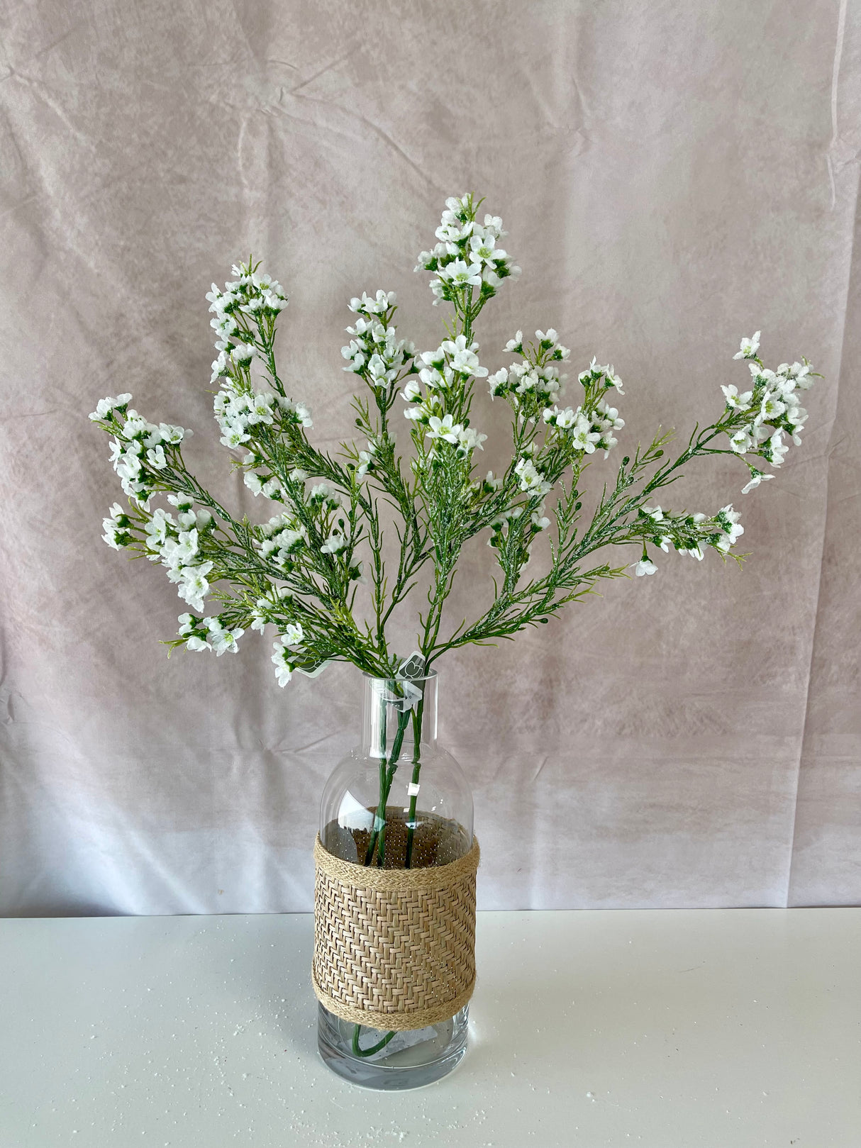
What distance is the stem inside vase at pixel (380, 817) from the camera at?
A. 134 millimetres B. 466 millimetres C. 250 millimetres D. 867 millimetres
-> D
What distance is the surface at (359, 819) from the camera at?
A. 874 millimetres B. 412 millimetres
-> A
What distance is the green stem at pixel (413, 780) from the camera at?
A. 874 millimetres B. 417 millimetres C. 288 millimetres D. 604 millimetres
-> A
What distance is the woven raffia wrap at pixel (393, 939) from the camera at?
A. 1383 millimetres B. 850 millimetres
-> B
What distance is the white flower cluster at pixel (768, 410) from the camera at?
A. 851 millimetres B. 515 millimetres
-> A
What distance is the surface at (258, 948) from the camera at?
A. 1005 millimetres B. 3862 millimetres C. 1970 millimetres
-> A
